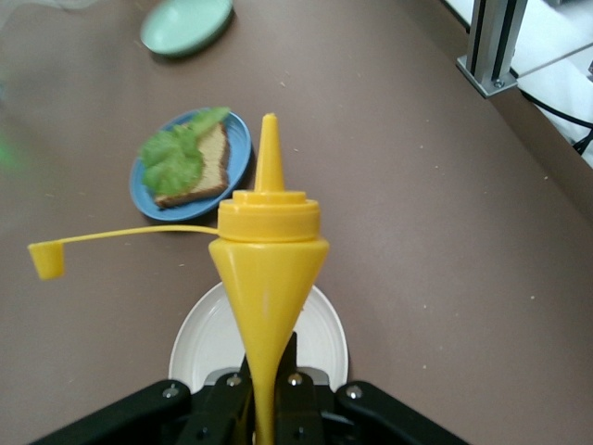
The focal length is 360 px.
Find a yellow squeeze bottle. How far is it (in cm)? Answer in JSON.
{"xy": [269, 254], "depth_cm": 11.9}
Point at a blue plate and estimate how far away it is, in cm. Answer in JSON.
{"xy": [237, 132], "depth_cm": 54.9}
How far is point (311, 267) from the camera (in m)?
0.125
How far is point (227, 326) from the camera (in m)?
0.412
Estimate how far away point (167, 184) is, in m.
0.523
